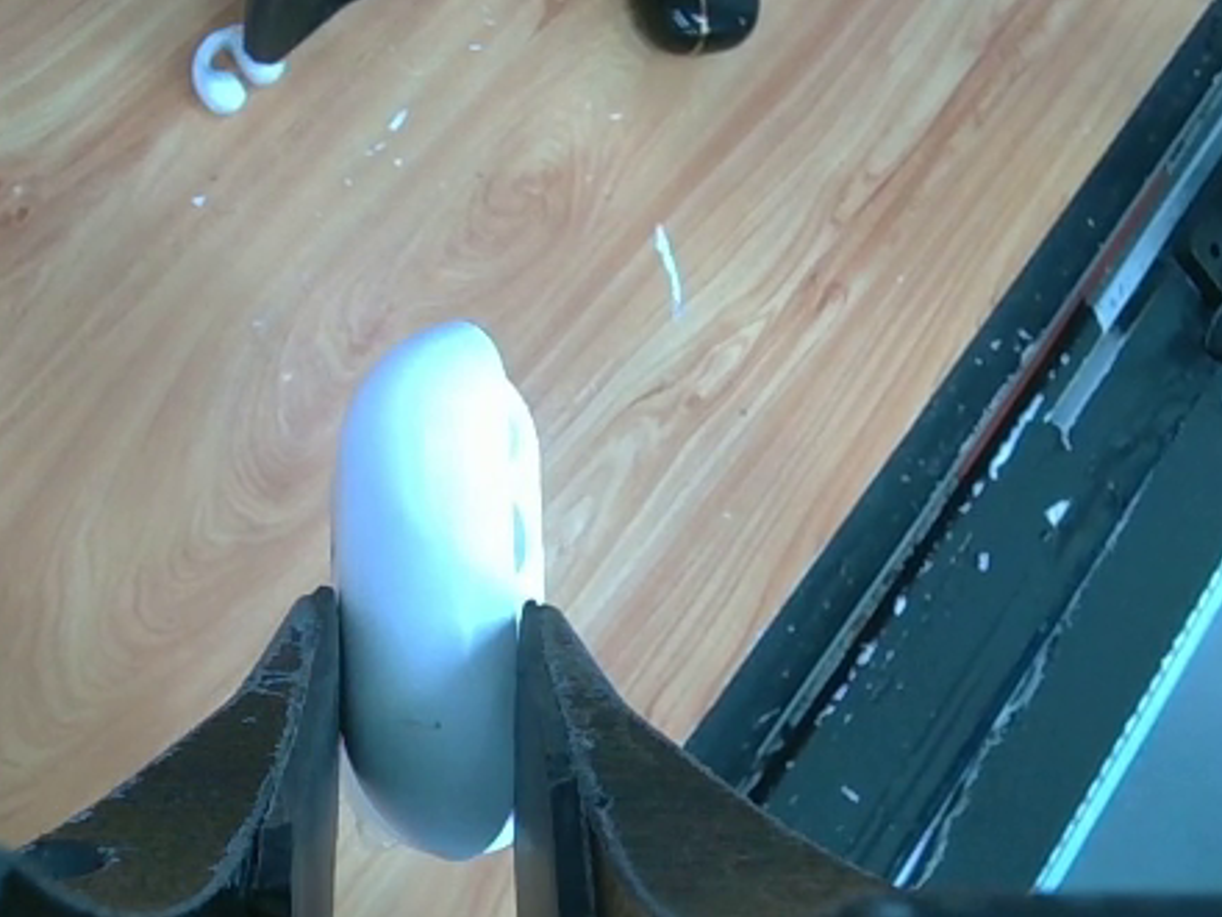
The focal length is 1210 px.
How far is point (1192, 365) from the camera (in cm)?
50.4
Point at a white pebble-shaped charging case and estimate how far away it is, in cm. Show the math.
Pixel: (437, 459)
Edge pixels: (438, 329), (438, 854)
Size in the image = 854 - 329 = 525 px
True size ≈ 6.3 cm
Distance from the camera = focal length * true size / size in the image = 1210 * 6.3 / 525 = 14.5 cm
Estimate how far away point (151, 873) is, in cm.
7.0
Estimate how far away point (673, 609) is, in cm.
41.0
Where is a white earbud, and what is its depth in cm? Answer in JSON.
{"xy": [215, 84], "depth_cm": 35.3}
